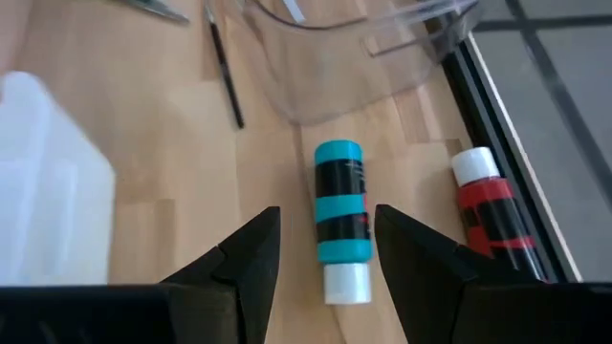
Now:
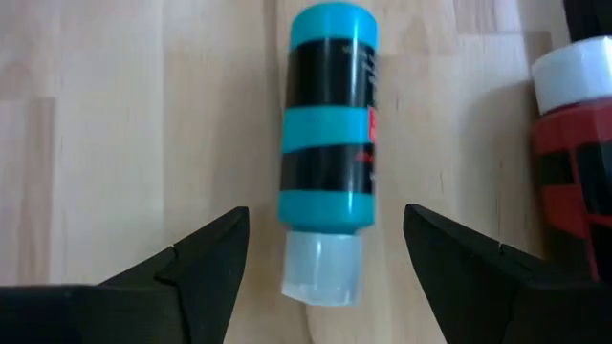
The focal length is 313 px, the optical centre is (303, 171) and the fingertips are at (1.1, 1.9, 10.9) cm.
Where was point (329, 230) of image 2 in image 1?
[348, 261]
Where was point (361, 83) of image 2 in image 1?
[357, 181]
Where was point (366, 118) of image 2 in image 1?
[362, 199]
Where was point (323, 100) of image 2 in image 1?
[337, 192]
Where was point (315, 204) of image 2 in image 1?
[339, 247]
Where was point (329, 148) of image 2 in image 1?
[343, 217]
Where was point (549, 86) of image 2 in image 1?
[460, 172]
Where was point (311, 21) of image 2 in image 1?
[326, 151]
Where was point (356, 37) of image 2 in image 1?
[351, 158]
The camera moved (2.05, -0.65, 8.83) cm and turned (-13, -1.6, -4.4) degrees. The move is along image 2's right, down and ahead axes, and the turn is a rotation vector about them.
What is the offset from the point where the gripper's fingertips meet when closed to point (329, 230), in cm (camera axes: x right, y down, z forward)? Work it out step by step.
Match in image 1: (348, 261)
Lens distortion: small
Without the rotation = (348, 261) rotated by (13, 1.6, 4.4) degrees = (351, 191)
Parallax in y = 191 − 230 = -39 px
Pixels from centre = 191 − 171 = 20 px
Depth = (focal length × move down − pixels from centre × move ahead) / parallax = (313 × (-0.65) − 20 × 8.83) / (-39) = (-203.45 − 176.6) / (-39) = -380.05 / (-39) = 9.7 cm
Right of the camera = (x − centre x) × depth / focal length = (329 − 303) × 9.7 / 313 = 0.8 cm
Down from the camera = (y − centre y) × depth / focal length = (230 − 171) × 9.7 / 313 = 1.8 cm
From the fingertips = (right, down, depth) − fingertips = (0.8, 1.8, 9.7) − (1.1, 1.9, 10.9) = (-0.3, -0.1, -1.2) cm
If I closed now, would that point be between the fingertips? yes
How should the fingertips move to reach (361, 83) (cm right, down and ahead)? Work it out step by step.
Match in image 1: (357, 181)
Lens distortion: small
Without the rotation = (357, 181) rotated by (13, 1.6, 4.4) degrees = (369, 114)
Parallax in y = 114 − 83 = 31 px
Pixels from centre = 114 − 171 = -57 px
Depth = (focal length × move down − pixels from centre × move ahead) / parallax = (313 × (-0.65) − (-57) × 8.83) / 31 = (-203.45 − (-503.31)) / 31 = 299.86 / 31 = 9.7 cm
Right of the camera = (x − centre x) × depth / focal length = (361 − 303) × 9.7 / 313 = 1.8 cm
Down from the camera = (y − centre y) × depth / focal length = (83 − 171) × 9.7 / 313 = -2.7 cm
From the fingertips = (right, down, depth) − fingertips = (1.8, -2.7, 9.7) − (1.1, 1.9, 10.9) = (0.7, -4.6, -1.2) cm
If I closed now, would that point be between the fingertips? no
